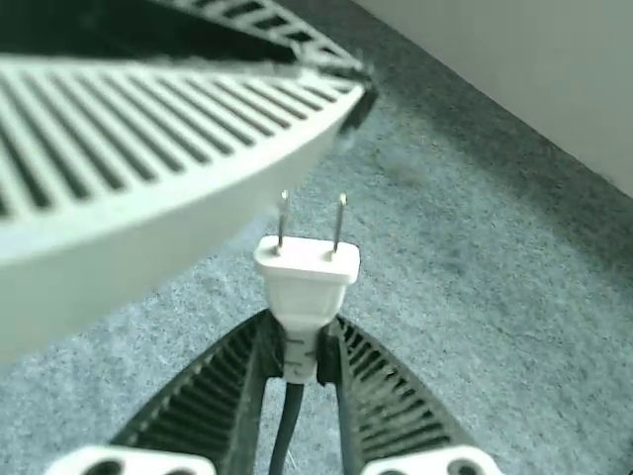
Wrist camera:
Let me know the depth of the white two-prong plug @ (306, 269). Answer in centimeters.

10 centimeters

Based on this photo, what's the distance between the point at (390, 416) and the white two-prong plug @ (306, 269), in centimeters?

4 centimeters

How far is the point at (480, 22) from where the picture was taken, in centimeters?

43 centimeters

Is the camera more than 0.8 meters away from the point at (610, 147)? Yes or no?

No

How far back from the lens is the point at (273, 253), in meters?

0.10 meters

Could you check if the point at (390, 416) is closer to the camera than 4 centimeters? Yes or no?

No

